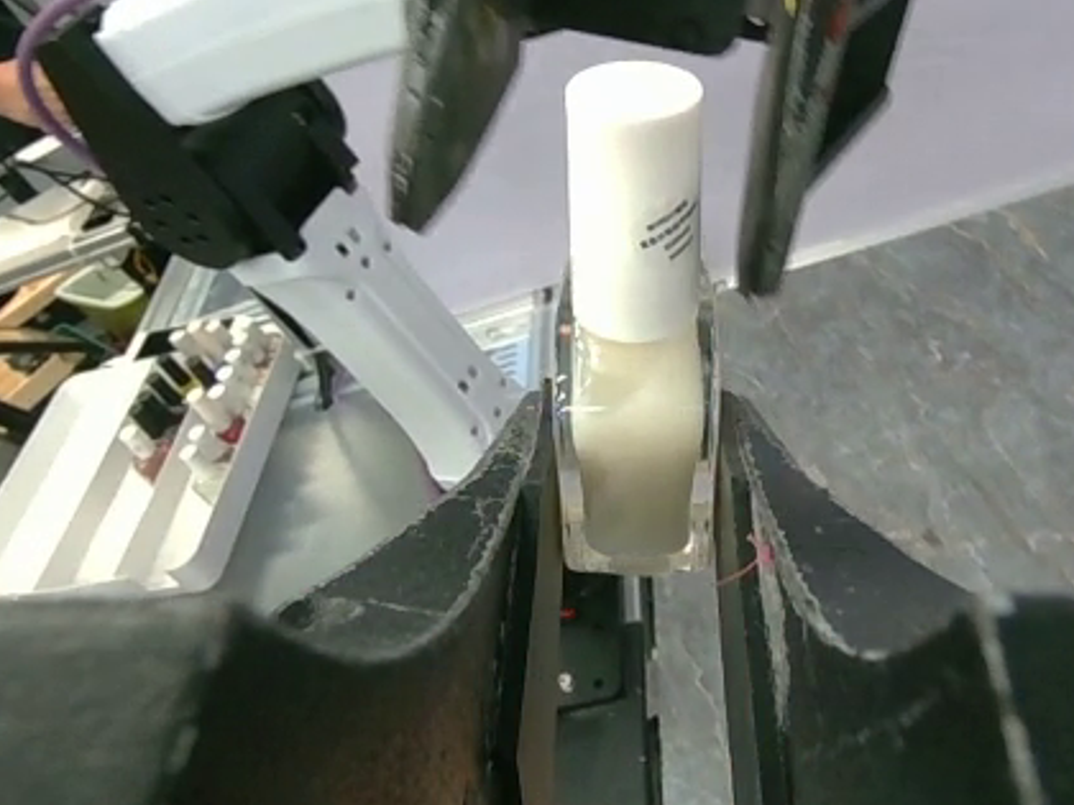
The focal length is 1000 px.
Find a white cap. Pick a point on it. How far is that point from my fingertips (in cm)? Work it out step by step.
Where the fingertips would meet: pixel (644, 417), depth ≈ 14.9 cm
White cap: pixel (630, 111), depth ≈ 10.8 cm
Forward = object depth - fingertip depth = 10.8 - 14.9 = -4.1 cm
Right of the fingertips ≈ -0.1 cm
Down from the fingertips ≈ -3.9 cm
Straight-line distance = sqrt(forward^2 + right^2 + down^2) = sqrt((-4.1)^2 + (-0.1)^2 + (-3.9)^2) = 5.7 cm
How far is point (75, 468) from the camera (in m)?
0.920
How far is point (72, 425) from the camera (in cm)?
96.8
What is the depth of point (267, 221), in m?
0.461
